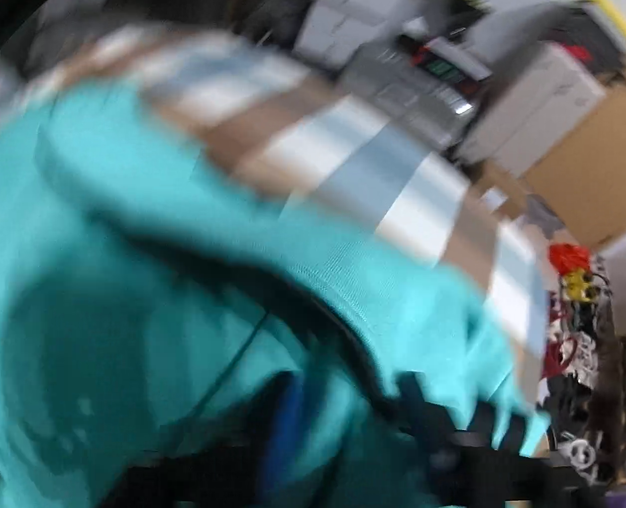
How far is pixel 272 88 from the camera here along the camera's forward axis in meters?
0.30

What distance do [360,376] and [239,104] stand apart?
26.7 centimetres

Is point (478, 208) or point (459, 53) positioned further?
point (459, 53)

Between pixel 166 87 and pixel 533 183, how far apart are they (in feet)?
5.88

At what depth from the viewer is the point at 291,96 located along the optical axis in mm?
305

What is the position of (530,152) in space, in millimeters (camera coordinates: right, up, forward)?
(795, 425, 907)

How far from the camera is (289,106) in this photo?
29.6cm

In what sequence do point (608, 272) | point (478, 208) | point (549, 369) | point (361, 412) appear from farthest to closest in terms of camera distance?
point (608, 272)
point (549, 369)
point (478, 208)
point (361, 412)

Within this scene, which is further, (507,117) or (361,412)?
(507,117)

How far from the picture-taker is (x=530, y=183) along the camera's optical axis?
4.569 feet

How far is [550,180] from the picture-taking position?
1303mm

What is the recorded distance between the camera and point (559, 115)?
741mm

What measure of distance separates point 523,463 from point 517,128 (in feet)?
3.91

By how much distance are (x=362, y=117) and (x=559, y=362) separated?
0.86 metres

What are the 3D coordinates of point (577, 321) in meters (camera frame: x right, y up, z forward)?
(0.994, -0.218, 0.819)

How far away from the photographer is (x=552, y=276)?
1.04 meters

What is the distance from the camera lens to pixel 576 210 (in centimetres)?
128.8

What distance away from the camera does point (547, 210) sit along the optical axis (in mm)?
1388

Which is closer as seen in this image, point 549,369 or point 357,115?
point 357,115

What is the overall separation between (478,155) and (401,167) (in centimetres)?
96.7

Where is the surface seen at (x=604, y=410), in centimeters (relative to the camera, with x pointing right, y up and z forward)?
(109.7, -54.8, 64.1)

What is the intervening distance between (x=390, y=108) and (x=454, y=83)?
233 mm

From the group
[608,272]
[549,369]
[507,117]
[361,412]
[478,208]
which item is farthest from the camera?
[608,272]
